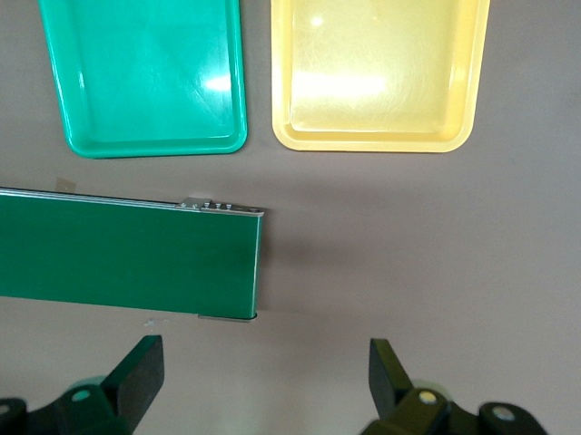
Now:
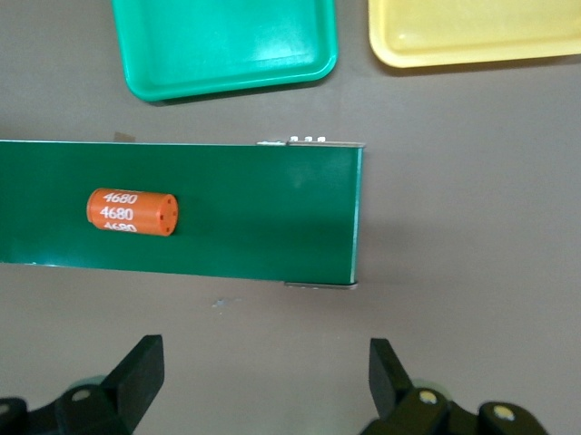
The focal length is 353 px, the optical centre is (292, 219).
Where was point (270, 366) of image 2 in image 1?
[192, 373]
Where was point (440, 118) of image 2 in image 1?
[331, 187]
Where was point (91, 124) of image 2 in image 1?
[34, 169]
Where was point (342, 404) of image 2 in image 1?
[251, 404]
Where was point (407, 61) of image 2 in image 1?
[304, 146]
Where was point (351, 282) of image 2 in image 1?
[251, 316]
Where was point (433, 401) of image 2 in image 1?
on the gripper
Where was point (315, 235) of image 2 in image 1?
[223, 280]
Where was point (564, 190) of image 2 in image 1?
[423, 247]
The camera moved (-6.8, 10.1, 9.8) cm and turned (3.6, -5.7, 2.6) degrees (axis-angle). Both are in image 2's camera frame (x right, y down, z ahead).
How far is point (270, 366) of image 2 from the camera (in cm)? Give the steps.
In image 1: (192, 373)
Lens distortion: small
Corrected for the turn = (192, 373) rotated by (-3.6, 5.7, -2.6) degrees = (234, 400)
Disparity in x = 234 - 270 = -36 px
Pixels from centre = 234 - 292 = -58 px
Depth = (focal length * move right - pixels from centre * move ahead) / disparity = (353 * (-6.8) - (-58) * 9.8) / (-36) = (-2400.4 - (-568.4)) / (-36) = -1832 / (-36) = 50.9 cm
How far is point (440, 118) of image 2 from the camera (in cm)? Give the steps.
In image 1: (331, 187)
Lens distortion: small
Corrected for the turn = (331, 187) rotated by (-3.6, 5.7, -2.6) degrees = (366, 206)
Disparity in y = 206 - 118 = 88 px
Pixels from centre = 206 - 219 = -13 px
Depth = (focal length * move down - pixels from centre * move ahead) / disparity = (353 * 10.1 - (-13) * 9.8) / 88 = (3565.3 - (-127.4)) / 88 = 3692.7 / 88 = 42.0 cm
